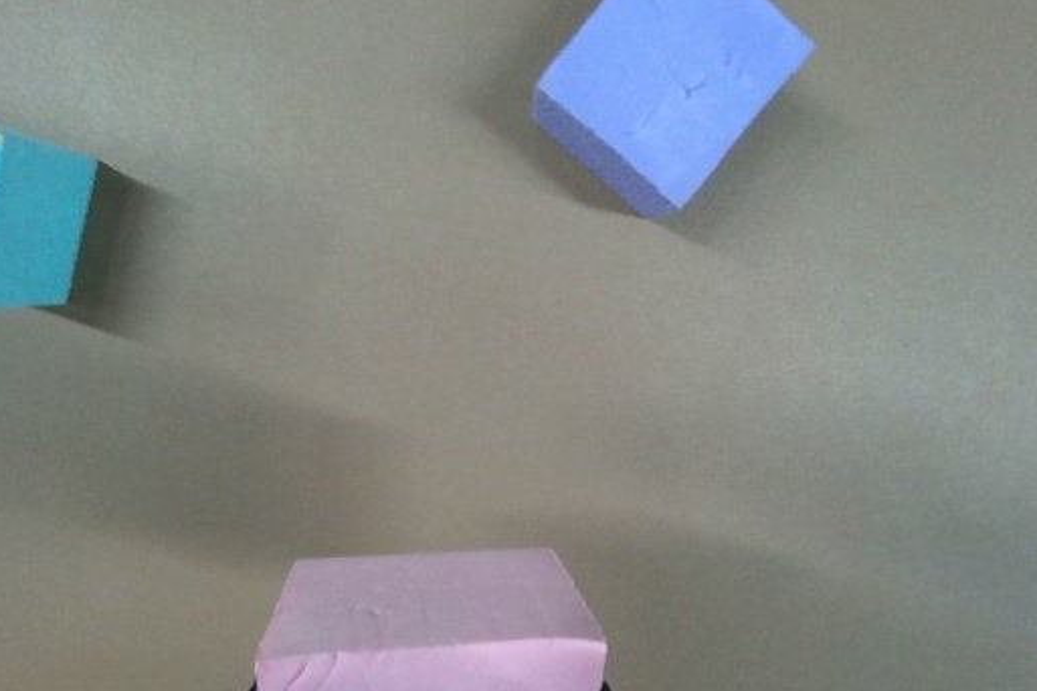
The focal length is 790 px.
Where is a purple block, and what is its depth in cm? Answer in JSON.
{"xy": [684, 53], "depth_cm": 23.7}
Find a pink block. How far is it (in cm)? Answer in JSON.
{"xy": [427, 679], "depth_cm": 13.6}
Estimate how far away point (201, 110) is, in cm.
29.8
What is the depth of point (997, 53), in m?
0.289
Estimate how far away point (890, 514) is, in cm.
32.6
